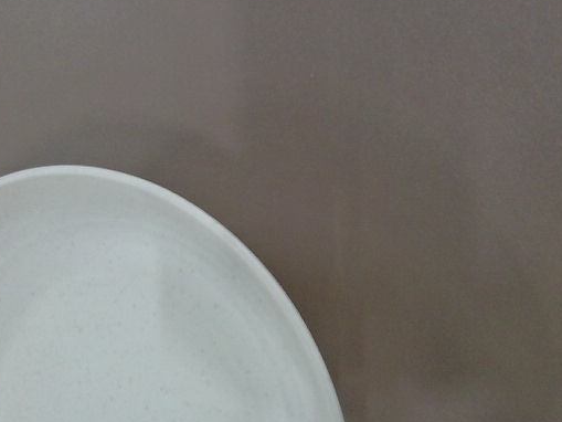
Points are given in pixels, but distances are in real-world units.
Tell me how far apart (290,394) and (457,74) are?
0.122 m

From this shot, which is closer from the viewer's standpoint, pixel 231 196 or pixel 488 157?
pixel 488 157

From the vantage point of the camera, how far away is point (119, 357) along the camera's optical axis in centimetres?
20.0

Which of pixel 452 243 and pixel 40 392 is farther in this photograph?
pixel 40 392

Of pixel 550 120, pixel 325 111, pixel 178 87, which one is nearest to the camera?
pixel 550 120

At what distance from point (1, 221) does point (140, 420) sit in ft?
0.308

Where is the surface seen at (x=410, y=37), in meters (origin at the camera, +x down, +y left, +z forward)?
(-0.059, -0.044, 0.172)

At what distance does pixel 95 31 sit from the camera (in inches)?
8.84

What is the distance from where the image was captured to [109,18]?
221 millimetres

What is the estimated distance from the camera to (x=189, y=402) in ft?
0.628

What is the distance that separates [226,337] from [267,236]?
0.132 feet

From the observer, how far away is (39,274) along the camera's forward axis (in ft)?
0.679

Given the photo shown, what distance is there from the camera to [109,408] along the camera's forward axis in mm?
203

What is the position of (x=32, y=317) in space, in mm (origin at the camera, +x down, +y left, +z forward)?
(43, 100, 211)

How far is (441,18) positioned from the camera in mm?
167

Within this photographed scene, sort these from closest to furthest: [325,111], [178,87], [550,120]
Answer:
[550,120], [325,111], [178,87]

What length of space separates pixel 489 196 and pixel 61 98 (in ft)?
0.613

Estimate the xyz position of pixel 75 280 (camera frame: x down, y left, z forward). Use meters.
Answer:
(0.027, 0.080, 0.203)

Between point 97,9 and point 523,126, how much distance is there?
179 mm

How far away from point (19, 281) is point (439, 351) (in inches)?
6.50

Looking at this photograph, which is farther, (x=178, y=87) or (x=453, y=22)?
(x=178, y=87)

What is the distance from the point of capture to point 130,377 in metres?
0.199

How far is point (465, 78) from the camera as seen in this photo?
0.165 meters
